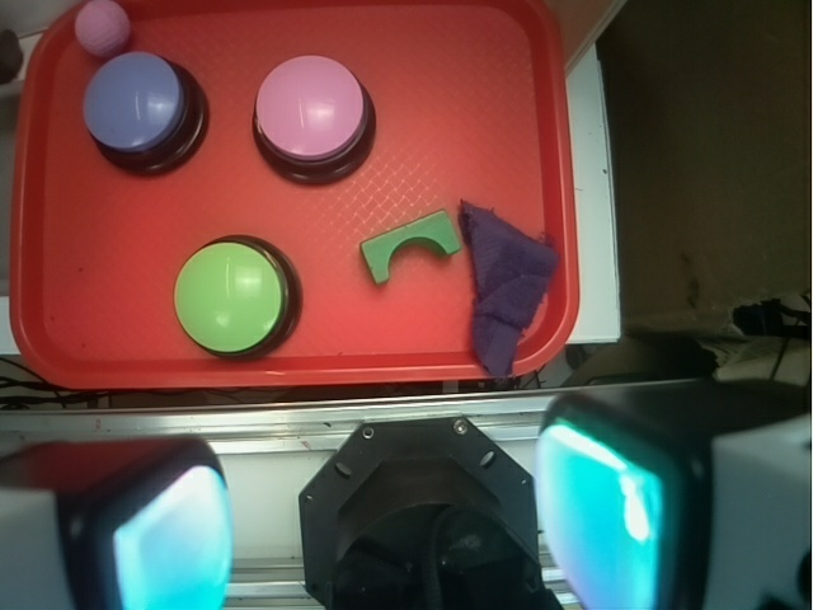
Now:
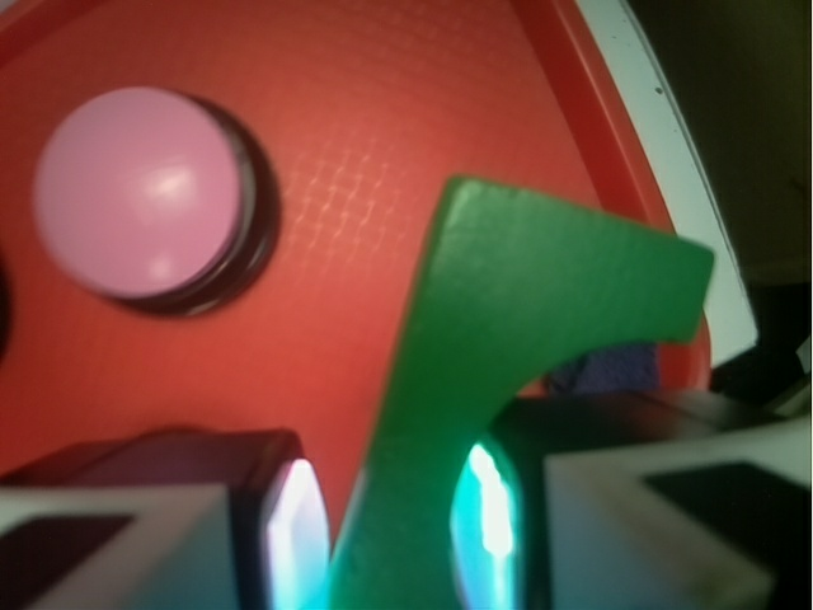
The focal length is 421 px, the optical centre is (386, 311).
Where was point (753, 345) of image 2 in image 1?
[614, 341]
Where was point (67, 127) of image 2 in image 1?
[281, 65]
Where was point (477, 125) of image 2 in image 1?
[486, 150]
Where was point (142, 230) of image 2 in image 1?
[298, 128]
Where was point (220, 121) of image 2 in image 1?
[355, 94]
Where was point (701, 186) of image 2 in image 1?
[611, 235]
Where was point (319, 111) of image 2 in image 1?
[405, 111]
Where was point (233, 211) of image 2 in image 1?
[345, 136]
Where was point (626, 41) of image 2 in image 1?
[594, 137]
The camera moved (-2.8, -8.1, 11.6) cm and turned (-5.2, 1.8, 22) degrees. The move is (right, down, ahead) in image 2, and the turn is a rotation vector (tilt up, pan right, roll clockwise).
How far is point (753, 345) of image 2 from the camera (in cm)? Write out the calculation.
Same point in image 1: (614, 341)
Lens distortion: too large to triangulate
Depth by eye ≈ 18.9 cm
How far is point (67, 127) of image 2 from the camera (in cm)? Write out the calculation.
Same point in image 1: (281, 65)
Lens distortion: too large to triangulate
Depth by eye ≈ 13.1 cm
